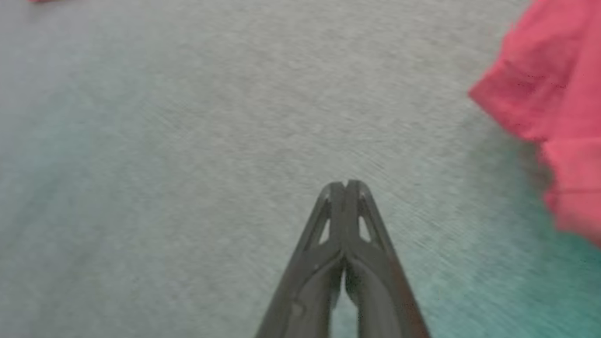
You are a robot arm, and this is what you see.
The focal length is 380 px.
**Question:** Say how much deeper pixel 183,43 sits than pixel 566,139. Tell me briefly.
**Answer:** Depth-wise, pixel 183,43 exceeds pixel 566,139 by 13.9 centimeters.

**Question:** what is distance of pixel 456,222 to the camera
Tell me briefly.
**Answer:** The photo places pixel 456,222 at a depth of 12.2 centimeters.

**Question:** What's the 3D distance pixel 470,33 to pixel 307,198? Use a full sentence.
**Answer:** Measured point to point, pixel 470,33 and pixel 307,198 are 9.9 centimeters apart.

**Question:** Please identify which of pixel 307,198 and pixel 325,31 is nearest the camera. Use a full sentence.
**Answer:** In this photo, of pixel 307,198 and pixel 325,31, the one closer to the camera is pixel 307,198.

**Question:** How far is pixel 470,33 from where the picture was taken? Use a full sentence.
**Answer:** Relative to the camera, pixel 470,33 sits at a depth of 15.6 centimeters.

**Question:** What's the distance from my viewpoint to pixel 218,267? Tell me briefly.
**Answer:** Pixel 218,267 lies at roughly 14.9 centimeters from the camera.

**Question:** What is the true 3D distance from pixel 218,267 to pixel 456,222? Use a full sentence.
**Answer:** A straight line from pixel 218,267 to pixel 456,222 would be 8.9 centimeters long.

